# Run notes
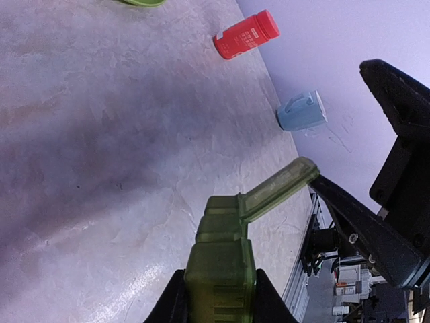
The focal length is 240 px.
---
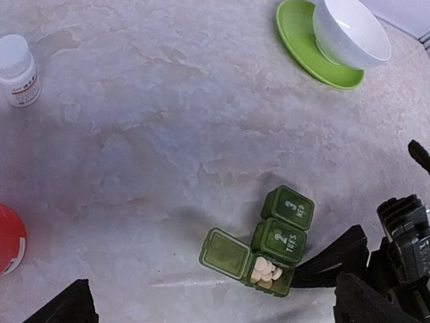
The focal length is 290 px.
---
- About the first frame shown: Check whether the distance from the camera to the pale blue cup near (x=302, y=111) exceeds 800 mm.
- no
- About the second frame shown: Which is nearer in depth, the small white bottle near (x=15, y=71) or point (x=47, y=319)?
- Point (x=47, y=319) is in front.
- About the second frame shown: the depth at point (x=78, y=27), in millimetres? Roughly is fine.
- Roughly 236 mm.
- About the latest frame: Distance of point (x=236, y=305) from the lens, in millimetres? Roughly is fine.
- Point (x=236, y=305) sits about 214 mm away.
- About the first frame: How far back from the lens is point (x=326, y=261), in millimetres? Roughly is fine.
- Estimated at 676 mm.
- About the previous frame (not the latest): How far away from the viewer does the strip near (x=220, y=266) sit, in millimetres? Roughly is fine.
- The camera is 75 mm from the strip near (x=220, y=266).
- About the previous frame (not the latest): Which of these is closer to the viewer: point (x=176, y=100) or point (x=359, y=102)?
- The closer one is point (x=176, y=100).
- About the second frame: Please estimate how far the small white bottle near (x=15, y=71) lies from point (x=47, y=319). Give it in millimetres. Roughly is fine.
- Approximately 165 mm.
